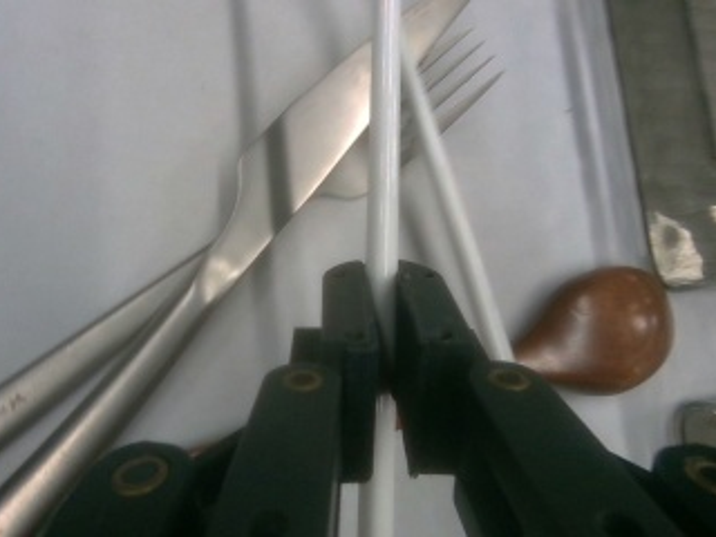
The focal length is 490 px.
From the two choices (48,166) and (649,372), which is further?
(649,372)

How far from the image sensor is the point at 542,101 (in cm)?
18.3

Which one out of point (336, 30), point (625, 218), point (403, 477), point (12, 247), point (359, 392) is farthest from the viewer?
point (625, 218)

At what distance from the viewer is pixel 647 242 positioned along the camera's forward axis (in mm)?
185

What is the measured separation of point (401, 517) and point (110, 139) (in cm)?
13.1

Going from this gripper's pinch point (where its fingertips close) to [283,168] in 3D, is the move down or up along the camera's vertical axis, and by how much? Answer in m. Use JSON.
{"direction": "up", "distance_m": 0.033}

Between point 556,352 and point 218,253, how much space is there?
0.107 m

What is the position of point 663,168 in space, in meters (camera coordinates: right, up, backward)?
(0.108, 0.035, -0.177)

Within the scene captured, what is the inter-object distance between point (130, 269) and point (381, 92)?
8.1 centimetres

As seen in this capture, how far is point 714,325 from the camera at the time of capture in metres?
0.195

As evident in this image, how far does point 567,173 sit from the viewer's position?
18.2cm

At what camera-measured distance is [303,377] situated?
6.9 centimetres

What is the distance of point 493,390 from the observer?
67mm

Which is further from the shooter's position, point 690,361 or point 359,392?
point 690,361

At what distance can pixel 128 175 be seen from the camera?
5.11 inches

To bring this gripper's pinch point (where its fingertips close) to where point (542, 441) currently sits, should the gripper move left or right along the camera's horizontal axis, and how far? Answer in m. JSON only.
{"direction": "right", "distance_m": 0.018}

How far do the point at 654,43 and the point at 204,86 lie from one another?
0.519 feet

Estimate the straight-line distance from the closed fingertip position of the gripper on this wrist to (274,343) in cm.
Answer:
3.9

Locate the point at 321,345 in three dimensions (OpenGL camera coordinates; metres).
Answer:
(-0.006, -0.012, -0.078)

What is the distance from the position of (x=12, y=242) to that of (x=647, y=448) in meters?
0.209

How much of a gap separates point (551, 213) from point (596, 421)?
7.3cm

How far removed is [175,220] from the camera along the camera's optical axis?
132mm

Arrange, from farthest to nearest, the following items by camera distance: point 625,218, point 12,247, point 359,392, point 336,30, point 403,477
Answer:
point 625,218 > point 336,30 > point 403,477 > point 12,247 > point 359,392

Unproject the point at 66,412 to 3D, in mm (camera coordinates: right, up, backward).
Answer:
(-71, -35, -114)

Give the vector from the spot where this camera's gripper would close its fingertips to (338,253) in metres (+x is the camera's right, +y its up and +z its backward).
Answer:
(-0.009, 0.011, -0.035)

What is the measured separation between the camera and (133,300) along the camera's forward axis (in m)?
0.123

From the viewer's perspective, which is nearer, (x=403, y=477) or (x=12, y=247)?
(x=12, y=247)
